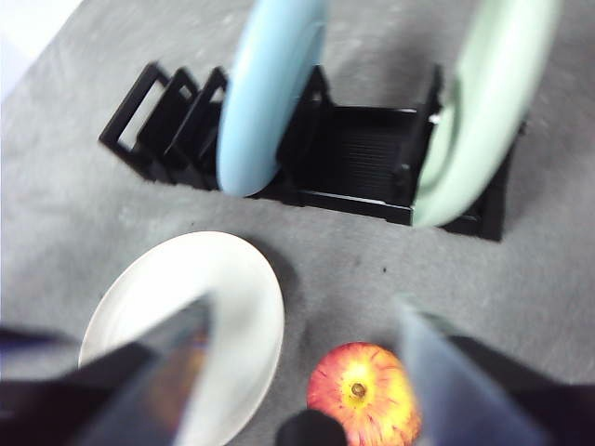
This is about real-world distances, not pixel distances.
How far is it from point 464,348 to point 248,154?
226 millimetres

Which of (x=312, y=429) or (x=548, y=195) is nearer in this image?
(x=312, y=429)

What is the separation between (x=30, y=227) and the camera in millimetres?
550

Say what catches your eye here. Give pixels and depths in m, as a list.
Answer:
- apple (363, 395): 0.258 m
- rack (363, 158): 0.409 m
- plate (228, 288): 0.390 m

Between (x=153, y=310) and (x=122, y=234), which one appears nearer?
(x=153, y=310)

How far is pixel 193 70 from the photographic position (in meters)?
0.588

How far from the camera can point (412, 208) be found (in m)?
0.342

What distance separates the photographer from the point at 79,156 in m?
0.586

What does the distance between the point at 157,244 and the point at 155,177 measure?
0.290ft

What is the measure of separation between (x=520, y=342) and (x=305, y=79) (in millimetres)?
262

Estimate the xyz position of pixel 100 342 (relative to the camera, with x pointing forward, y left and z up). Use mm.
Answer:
(397, 192, -114)

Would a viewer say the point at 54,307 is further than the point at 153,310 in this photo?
Yes

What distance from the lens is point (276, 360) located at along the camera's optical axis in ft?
1.044

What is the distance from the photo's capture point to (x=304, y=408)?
1.054 ft

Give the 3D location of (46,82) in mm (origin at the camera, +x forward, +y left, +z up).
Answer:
(731, 450, 243)

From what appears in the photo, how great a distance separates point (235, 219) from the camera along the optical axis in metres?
0.434

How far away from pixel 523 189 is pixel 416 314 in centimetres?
27.6

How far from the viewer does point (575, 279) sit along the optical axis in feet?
0.974
